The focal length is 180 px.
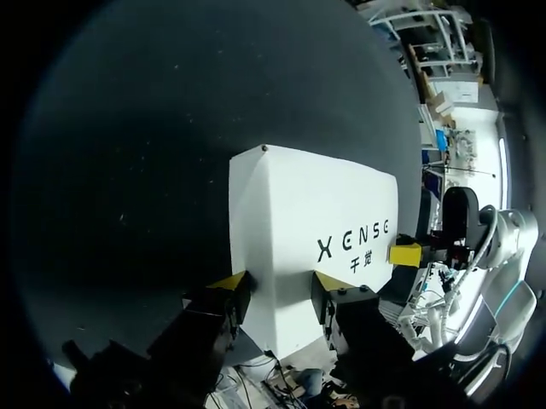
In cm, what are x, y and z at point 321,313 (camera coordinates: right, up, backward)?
(2.2, -5.6, -8.6)

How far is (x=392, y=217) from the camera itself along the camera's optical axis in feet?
0.668

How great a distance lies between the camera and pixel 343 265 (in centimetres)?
13.9

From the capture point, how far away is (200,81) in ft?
0.294

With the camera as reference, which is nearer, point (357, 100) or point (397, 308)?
point (357, 100)

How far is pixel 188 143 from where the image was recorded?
0.095 metres

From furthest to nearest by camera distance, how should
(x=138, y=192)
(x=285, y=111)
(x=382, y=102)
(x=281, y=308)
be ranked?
(x=382, y=102) → (x=285, y=111) → (x=281, y=308) → (x=138, y=192)

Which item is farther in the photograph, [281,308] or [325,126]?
[325,126]

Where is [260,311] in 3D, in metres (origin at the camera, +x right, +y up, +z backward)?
(-0.013, -0.067, -0.106)

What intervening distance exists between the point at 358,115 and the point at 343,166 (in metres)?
0.130

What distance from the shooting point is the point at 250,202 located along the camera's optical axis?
0.101 m

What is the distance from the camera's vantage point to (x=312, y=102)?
0.149m

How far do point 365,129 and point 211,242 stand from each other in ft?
0.765

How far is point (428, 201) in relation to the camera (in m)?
0.784

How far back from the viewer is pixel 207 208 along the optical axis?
0.109 m

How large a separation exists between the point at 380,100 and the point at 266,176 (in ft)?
0.997

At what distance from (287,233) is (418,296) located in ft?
13.198

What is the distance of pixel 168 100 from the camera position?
8.1 cm

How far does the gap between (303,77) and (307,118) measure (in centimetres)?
4.6

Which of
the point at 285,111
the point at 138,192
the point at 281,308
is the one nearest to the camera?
the point at 138,192

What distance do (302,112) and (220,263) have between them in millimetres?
142

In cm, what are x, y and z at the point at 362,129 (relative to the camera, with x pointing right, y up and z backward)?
(10.9, 11.0, -20.6)

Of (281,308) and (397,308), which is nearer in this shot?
(281,308)
